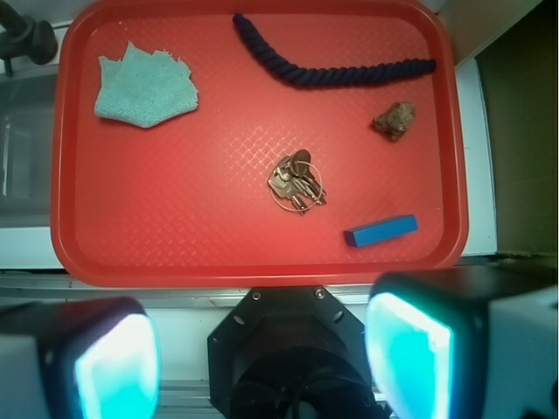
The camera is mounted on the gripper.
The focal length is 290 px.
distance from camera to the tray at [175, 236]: 28.6 cm
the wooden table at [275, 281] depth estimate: can't see any wooden table
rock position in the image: [396, 120]
